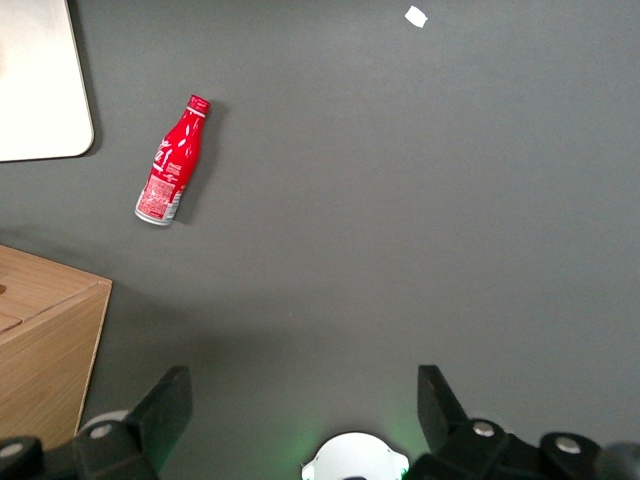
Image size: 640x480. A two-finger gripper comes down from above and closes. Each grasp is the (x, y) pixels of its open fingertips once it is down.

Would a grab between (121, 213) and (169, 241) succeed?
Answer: No

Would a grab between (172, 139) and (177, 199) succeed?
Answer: No

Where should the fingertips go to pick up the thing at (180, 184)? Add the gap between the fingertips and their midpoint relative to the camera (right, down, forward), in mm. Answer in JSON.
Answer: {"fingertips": [[148, 170], [205, 159]], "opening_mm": 86, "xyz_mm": [-216, -111, 562]}

